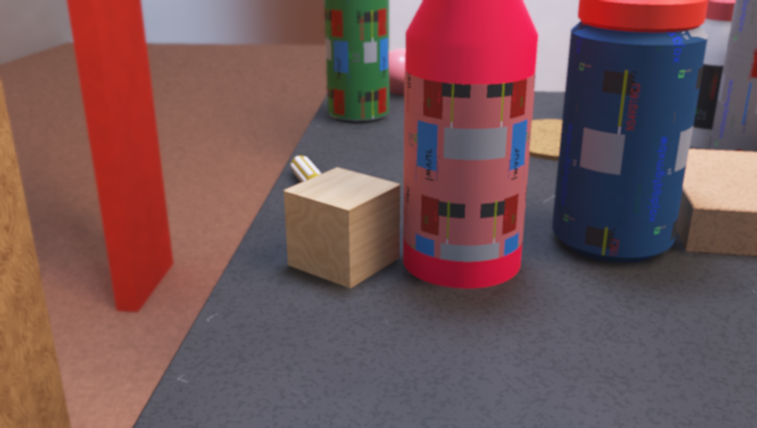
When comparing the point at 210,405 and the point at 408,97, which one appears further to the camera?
the point at 408,97

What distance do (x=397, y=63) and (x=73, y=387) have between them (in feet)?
4.078

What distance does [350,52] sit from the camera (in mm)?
612

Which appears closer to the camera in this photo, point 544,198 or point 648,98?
point 648,98

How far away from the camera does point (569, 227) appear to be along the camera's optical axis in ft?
1.336

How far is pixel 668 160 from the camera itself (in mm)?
378

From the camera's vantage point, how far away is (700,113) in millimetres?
570

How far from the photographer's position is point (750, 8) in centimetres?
48.7

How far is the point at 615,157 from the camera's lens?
377mm

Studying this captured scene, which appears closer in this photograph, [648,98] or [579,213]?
[648,98]

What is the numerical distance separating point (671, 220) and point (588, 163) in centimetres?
5.6

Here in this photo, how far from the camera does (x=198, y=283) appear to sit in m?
2.038

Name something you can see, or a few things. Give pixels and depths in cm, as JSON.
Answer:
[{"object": "jar", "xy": [628, 126], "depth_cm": 37.0}]

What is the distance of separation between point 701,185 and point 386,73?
287 millimetres

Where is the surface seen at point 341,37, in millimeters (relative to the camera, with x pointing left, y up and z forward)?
(30, 141, 610)

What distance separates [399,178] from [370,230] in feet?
0.473

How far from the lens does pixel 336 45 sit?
2.018ft

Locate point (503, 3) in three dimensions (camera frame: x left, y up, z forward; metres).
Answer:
(-0.055, 0.093, 0.335)
